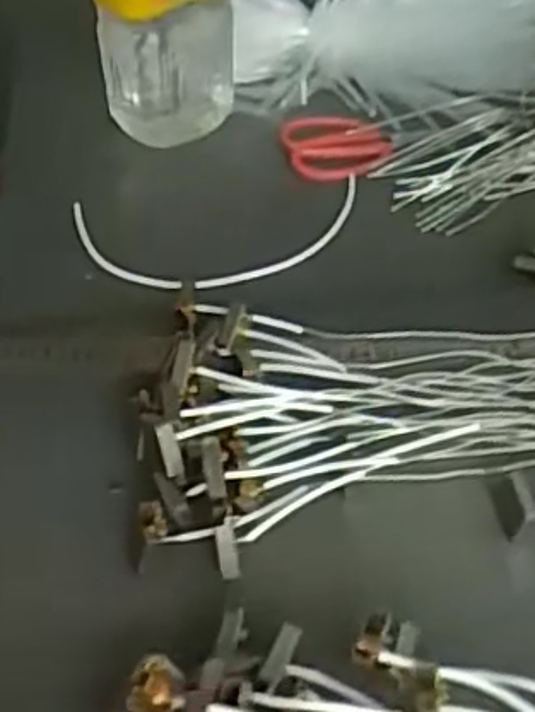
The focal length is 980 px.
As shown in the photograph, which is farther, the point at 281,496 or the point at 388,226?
the point at 388,226

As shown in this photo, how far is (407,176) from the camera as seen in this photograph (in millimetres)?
887

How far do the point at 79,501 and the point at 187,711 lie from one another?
0.602ft

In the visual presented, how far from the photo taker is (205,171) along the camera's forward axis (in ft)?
3.263

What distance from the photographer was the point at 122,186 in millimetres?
1047

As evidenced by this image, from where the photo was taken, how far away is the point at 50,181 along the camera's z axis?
42.29 inches

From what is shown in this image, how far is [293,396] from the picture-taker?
65.0 cm

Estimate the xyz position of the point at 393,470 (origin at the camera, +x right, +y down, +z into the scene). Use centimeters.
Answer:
(7.6, 6.9, 61.3)

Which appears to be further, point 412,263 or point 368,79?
point 368,79

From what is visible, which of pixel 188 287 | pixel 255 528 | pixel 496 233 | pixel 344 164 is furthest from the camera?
pixel 344 164

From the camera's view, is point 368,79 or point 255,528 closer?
point 255,528

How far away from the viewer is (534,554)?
59.2 cm

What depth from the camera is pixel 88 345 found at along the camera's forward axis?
29.26 inches

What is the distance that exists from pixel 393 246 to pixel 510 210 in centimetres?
11.9

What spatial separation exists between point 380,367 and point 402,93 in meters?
0.441

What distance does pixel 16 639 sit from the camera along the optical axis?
1.841ft

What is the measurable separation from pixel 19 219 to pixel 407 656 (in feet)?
1.750

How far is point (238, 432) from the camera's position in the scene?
626 millimetres

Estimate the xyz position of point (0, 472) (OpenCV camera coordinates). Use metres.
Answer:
(-0.176, 0.076, 0.649)

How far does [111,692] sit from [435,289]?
39.5cm

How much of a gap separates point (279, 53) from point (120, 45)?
0.746 ft

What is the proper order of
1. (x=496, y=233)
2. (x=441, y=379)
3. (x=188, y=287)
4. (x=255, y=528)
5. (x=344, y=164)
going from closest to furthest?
1. (x=255, y=528)
2. (x=441, y=379)
3. (x=188, y=287)
4. (x=496, y=233)
5. (x=344, y=164)

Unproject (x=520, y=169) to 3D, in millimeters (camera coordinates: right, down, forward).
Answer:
(230, -170, 894)
